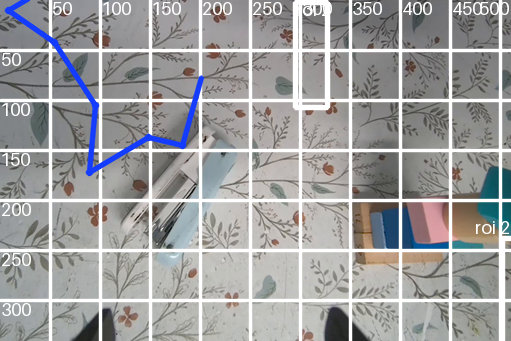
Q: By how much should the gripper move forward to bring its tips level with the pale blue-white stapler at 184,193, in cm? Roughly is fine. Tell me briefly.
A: 14 cm in the pointing direction.
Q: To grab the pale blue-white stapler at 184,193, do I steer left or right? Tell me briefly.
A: left
